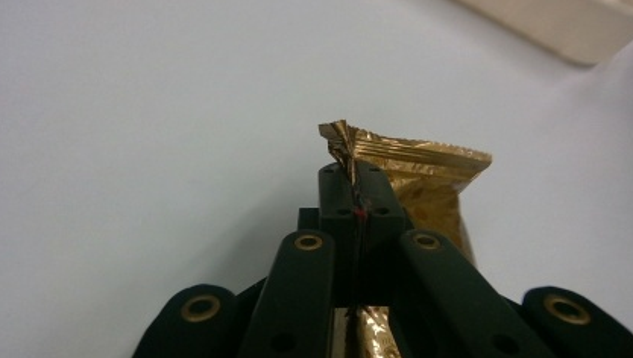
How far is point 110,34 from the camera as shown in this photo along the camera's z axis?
0.242 meters

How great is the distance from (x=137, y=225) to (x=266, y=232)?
0.220 feet

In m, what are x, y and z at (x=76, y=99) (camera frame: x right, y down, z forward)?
(-0.154, -0.051, 0.208)

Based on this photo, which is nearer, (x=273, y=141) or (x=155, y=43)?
(x=273, y=141)

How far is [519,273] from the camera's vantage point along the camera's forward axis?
0.172m

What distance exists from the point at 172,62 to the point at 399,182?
0.630ft

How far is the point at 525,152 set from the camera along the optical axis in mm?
213

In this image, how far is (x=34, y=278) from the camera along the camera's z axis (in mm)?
153

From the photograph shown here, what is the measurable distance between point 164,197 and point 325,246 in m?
0.138

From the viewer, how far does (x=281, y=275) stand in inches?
2.46

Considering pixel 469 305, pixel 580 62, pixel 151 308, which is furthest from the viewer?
pixel 580 62

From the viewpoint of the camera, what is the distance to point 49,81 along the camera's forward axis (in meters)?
0.214

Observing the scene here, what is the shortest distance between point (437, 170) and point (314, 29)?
186 mm

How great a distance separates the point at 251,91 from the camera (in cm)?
22.2

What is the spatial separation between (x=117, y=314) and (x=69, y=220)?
59 mm

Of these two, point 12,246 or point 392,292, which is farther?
point 12,246

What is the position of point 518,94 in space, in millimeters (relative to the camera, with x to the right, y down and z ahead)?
(148, -62, 239)

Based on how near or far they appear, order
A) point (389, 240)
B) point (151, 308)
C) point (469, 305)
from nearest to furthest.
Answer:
1. point (469, 305)
2. point (389, 240)
3. point (151, 308)

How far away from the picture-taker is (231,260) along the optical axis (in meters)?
0.165

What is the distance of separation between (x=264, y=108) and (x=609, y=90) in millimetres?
259

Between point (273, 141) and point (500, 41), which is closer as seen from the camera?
point (273, 141)

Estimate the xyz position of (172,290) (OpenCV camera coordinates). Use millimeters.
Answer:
(-69, 53, 156)

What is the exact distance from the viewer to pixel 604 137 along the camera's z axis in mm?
224
